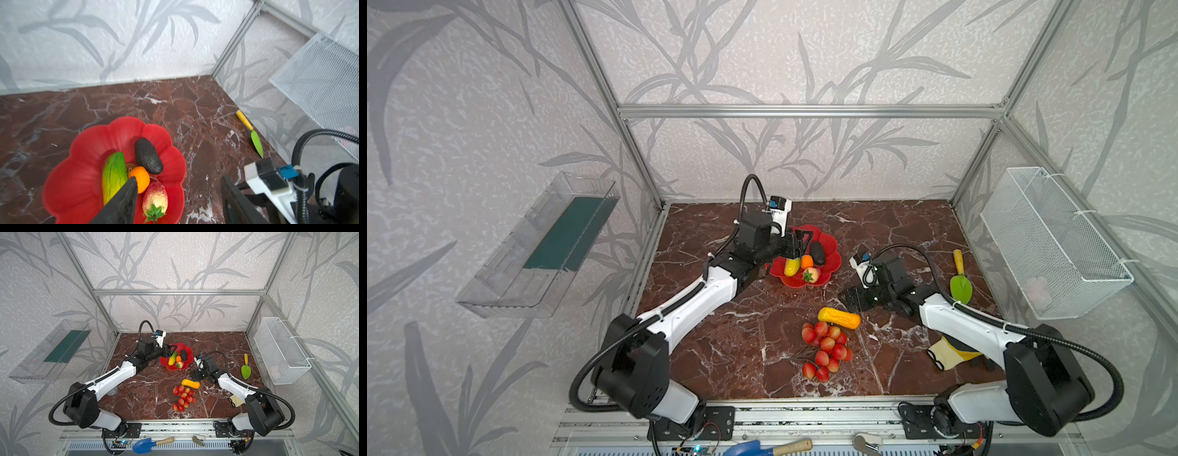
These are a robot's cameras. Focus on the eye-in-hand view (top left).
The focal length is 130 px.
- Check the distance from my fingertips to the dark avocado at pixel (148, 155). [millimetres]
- ~217 mm
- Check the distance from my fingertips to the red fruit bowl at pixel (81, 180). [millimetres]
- ~254 mm
